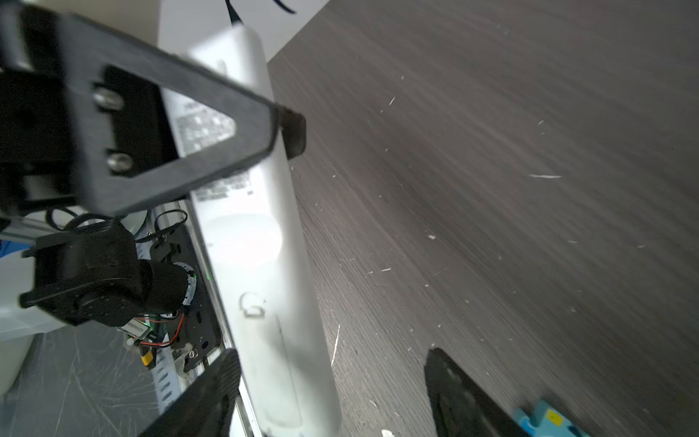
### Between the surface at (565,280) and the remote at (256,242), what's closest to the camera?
the remote at (256,242)

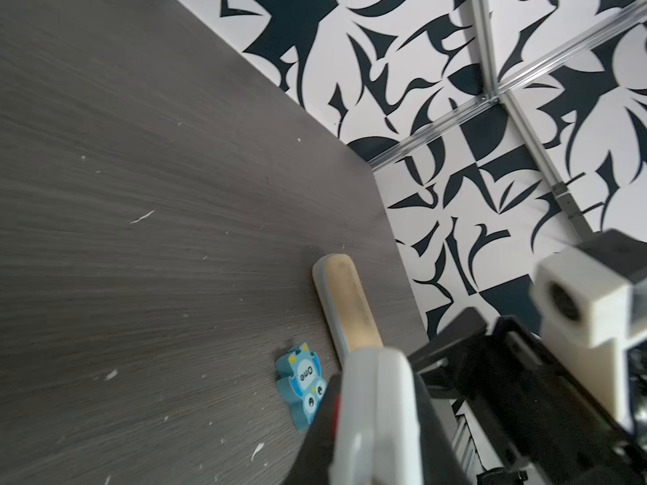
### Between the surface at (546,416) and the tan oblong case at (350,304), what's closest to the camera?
the surface at (546,416)

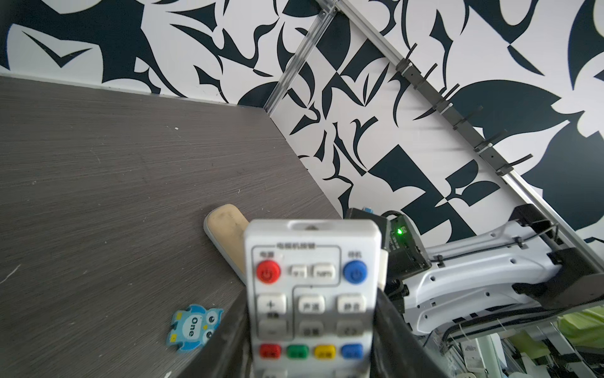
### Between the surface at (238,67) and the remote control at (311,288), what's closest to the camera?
the remote control at (311,288)

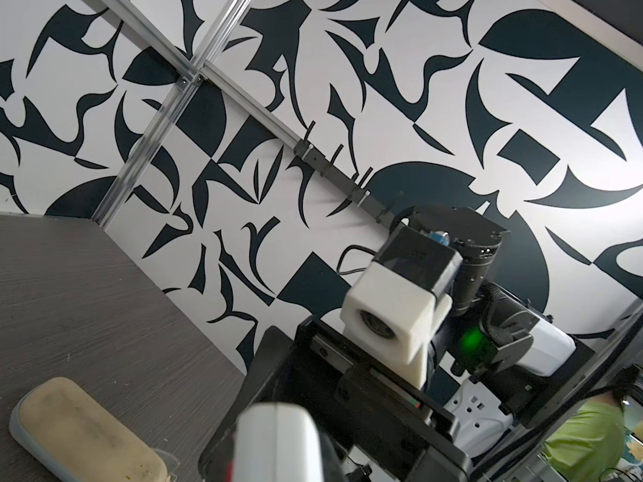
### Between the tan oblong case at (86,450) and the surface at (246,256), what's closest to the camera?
the tan oblong case at (86,450)

